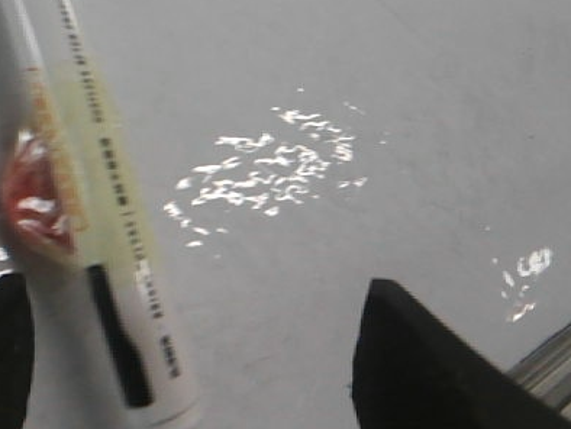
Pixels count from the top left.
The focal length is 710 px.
Operator question: is the marker at (94, 228) on the right of the gripper? (yes/no)

No.

What's the forward offset of the marker at (94, 228) from the fingertips along the tool axis?

1.4 inches.

